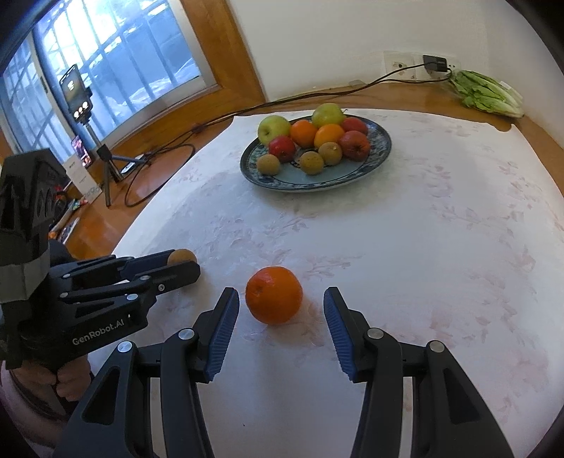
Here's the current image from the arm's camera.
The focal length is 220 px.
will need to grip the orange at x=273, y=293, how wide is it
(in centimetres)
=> Approx. 3.3 centimetres.
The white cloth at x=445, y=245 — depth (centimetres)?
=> Approx. 13.0 centimetres.
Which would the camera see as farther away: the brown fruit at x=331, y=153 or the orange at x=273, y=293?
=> The brown fruit.
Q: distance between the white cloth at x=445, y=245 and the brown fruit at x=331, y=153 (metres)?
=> Approx. 0.133 metres.
